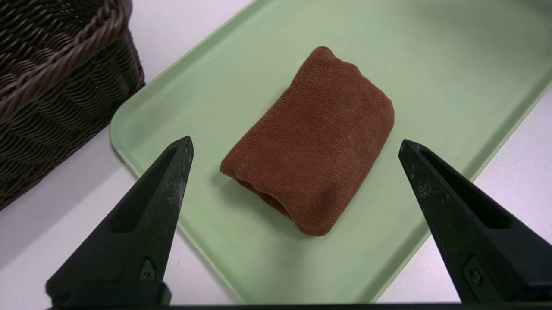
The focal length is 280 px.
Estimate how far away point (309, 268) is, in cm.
20.4
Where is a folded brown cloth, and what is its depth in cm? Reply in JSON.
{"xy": [310, 141], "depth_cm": 17.8}
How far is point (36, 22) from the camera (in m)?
0.296
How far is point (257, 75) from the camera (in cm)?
27.3
